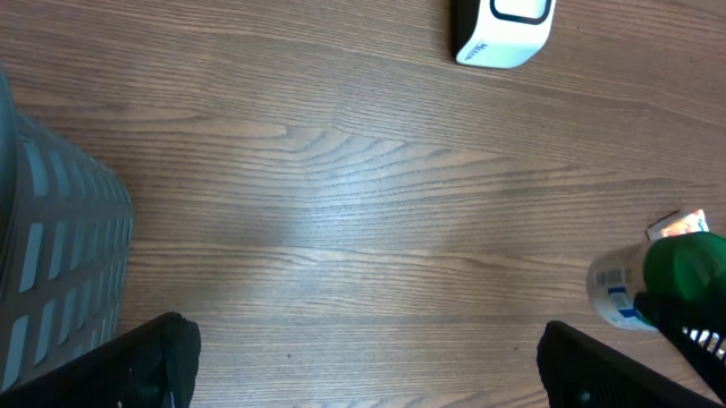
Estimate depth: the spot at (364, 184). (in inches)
about 15.6 inches
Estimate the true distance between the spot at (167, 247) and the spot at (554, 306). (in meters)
about 0.452 meters
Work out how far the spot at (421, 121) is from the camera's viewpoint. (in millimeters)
about 416 millimeters
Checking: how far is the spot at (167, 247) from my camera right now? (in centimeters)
about 34.4 centimeters
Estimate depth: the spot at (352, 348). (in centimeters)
about 39.3 centimeters
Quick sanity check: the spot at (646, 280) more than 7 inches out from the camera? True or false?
true
